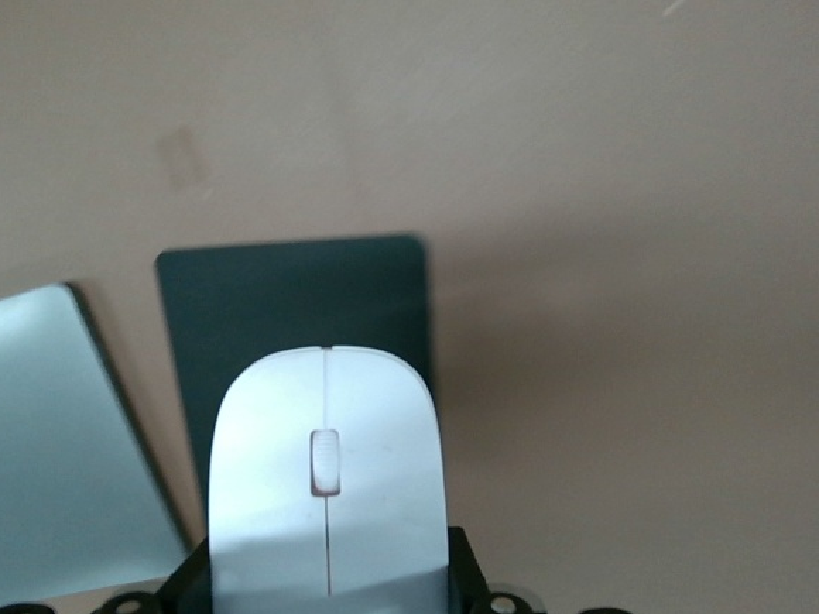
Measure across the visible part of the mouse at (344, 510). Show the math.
Real size ≈ 5.9 cm
Edge pixels: (208, 512), (445, 510)
Apparent size = √((445 - 208)² + (512 - 510)²) = 237 px
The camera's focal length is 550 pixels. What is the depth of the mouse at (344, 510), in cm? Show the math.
Distance from the camera = focal length · real size / apparent size = 550 · 5.9 / 237 = 13.7 cm
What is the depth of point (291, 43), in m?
0.279
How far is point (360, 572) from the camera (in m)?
0.134
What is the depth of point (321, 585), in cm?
13.3
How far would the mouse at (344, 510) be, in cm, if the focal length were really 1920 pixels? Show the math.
Distance from the camera = focal length · real size / apparent size = 1920 · 5.9 / 237 = 47.8 cm
